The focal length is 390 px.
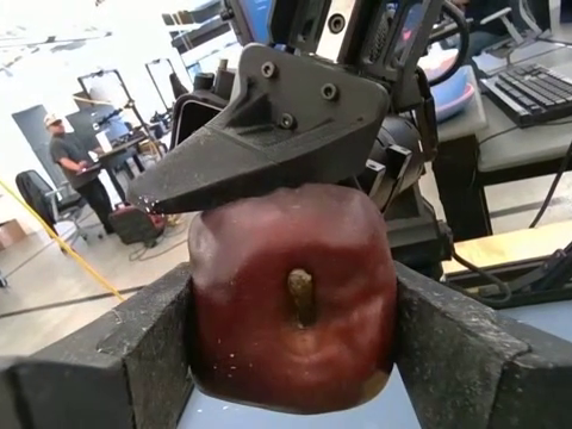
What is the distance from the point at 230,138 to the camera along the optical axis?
0.110 meters

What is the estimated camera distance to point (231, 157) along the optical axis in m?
0.104

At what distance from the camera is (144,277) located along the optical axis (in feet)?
10.390

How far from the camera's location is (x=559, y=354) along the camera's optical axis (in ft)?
0.207

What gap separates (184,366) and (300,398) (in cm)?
3.1

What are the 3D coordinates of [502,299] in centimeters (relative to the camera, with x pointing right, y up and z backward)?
(28.1, -11.2, -52.4)

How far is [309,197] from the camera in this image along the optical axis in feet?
0.302

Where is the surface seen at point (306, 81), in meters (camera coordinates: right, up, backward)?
(0.007, 0.043, -0.127)

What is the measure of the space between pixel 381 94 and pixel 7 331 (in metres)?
3.999

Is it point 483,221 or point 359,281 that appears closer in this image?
point 359,281

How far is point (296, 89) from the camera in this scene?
0.419 feet

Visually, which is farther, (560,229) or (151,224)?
(151,224)

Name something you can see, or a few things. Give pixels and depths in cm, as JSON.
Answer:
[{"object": "red apple", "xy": [292, 285], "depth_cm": 8.1}]

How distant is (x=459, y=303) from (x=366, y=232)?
0.024 metres

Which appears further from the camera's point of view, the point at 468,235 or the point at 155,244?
the point at 155,244

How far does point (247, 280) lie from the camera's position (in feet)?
0.269

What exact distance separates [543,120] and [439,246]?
0.506 meters

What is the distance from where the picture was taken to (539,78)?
989 millimetres
